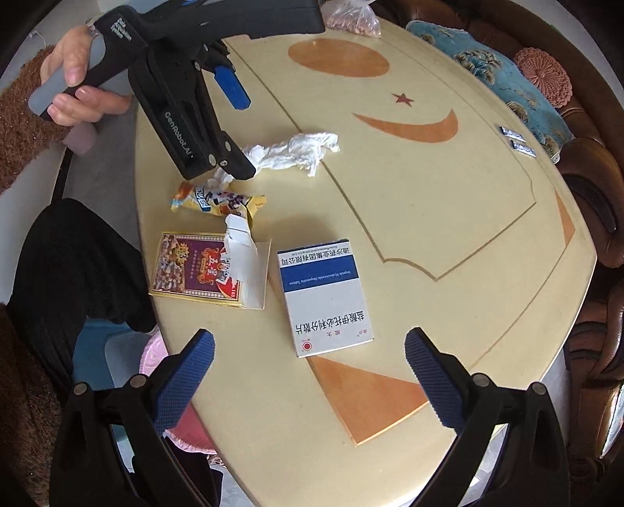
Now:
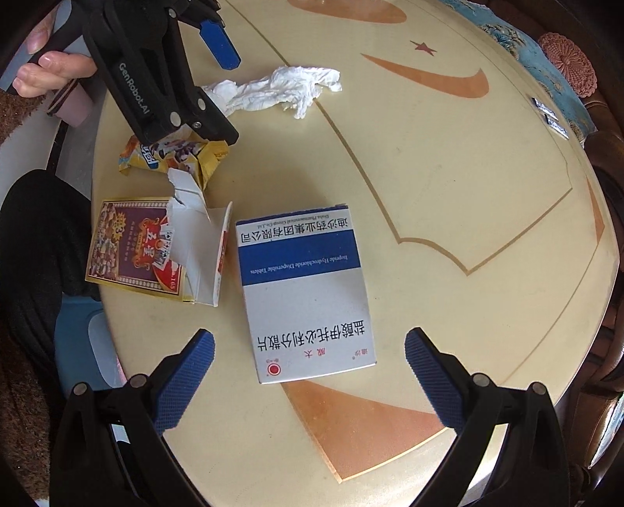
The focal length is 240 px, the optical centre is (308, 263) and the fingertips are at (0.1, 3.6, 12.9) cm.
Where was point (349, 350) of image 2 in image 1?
[355, 331]
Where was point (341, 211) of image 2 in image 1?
[344, 243]
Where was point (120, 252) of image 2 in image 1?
[185, 272]
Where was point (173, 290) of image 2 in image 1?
[234, 298]
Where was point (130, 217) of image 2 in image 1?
[192, 247]
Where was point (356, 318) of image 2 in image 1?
[358, 310]
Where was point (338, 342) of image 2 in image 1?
[348, 325]
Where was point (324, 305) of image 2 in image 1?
[337, 302]
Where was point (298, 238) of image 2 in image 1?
[319, 261]
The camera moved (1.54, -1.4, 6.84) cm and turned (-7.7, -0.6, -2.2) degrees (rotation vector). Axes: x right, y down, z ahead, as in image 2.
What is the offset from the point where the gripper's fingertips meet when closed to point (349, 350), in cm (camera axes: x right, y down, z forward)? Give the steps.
In image 1: (355, 331)
Lens distortion: small
With the camera's turn undone = (355, 331) rotated by (7.7, 0.6, 2.2) degrees = (354, 299)
Disparity in y = 299 − 350 = -51 px
Pixels from centre = 299 − 263 = 36 px
Depth = (focal length × move down − pixels from centre × move ahead) / disparity = (240 × (-1.4) − 36 × 6.84) / (-51) = (-336 − 246.24) / (-51) = -582.24 / (-51) = 11.4 cm
Right of the camera ≈ 2.0 cm
Down from the camera ≈ 4.4 cm
Offset = (right, down, depth) − fingertips = (2.0, 4.4, 11.4) − (0.1, 3.6, 12.9) = (1.9, 0.8, -1.5) cm
Would the fingertips close on that exact spot? yes
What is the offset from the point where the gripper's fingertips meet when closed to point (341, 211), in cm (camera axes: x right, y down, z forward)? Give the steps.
In image 1: (344, 243)
Lens distortion: small
With the camera's turn undone = (344, 243) rotated by (7.7, 0.6, 2.2) degrees = (349, 211)
Disparity in x = 349 − 341 = 8 px, too small to triangulate
Estimated depth ≈ 12.2 cm
Right of the camera = (x − centre x) × depth / focal length = (341 − 308) × 12.2 / 240 = 1.7 cm
Down from the camera = (y − centre y) × depth / focal length = (211 − 263) × 12.2 / 240 = -2.6 cm
Offset = (right, down, depth) − fingertips = (1.7, -2.6, 12.2) − (0.1, 3.6, 12.9) = (1.6, -6.2, -0.7) cm
Would the fingertips close on that exact spot? no
